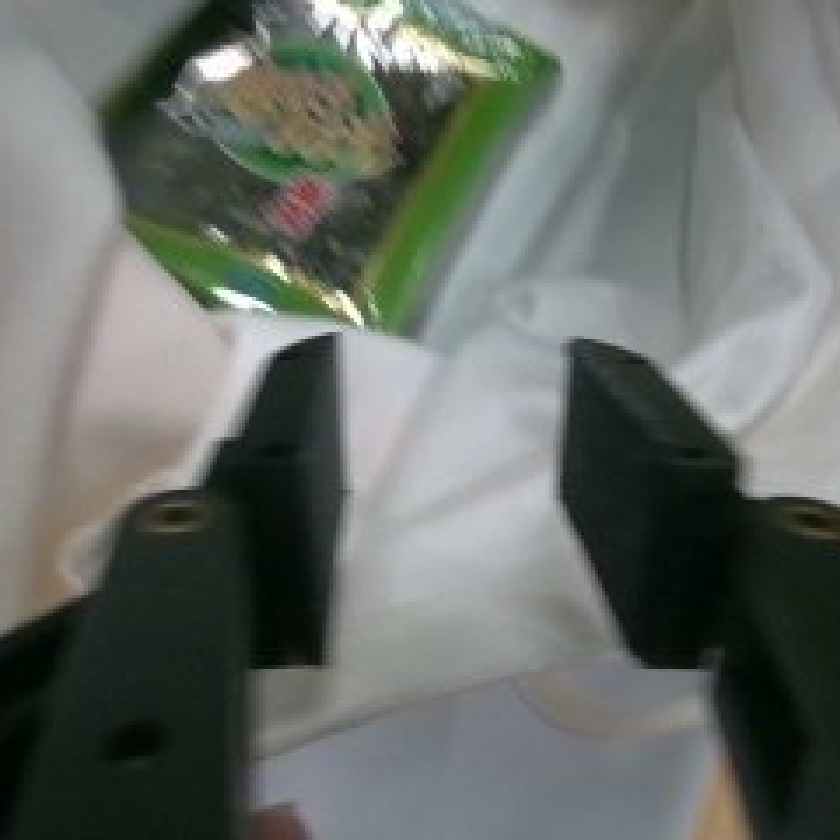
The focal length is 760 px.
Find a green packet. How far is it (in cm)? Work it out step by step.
Location: (306, 131)
Opposite edges: (163, 53), (456, 225)
Apparent size = sqrt((456 - 163)^2 + (225 - 53)^2) = 340 px
True size: about 9.4 cm
Distance = focal length * true size / apparent size = 760 * 9.4 / 340 = 21.0 cm
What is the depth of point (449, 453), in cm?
14.8
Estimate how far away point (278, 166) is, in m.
0.202
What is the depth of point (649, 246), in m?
0.222
